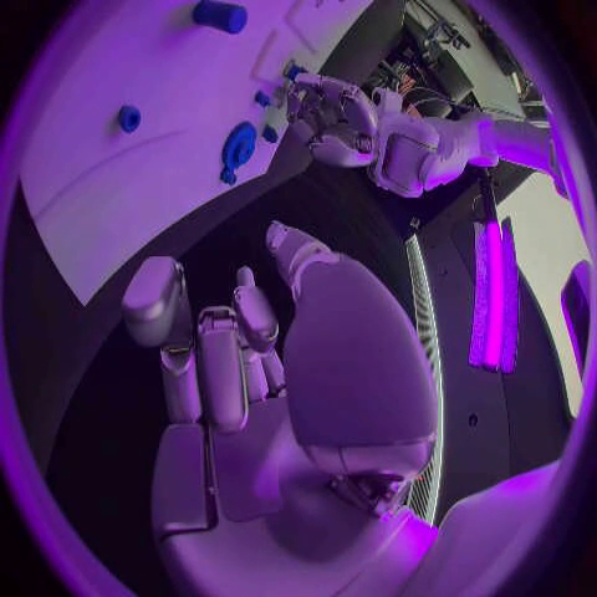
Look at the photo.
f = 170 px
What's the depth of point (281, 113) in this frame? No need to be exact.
Approx. 23 centimetres.

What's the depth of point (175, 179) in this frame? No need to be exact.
Approx. 14 centimetres.

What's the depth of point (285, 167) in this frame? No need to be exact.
Approx. 46 centimetres.

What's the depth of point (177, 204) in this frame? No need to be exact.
Approx. 17 centimetres.

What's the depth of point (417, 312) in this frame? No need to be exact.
Approx. 163 centimetres.

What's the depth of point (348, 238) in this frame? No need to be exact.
Approx. 139 centimetres.

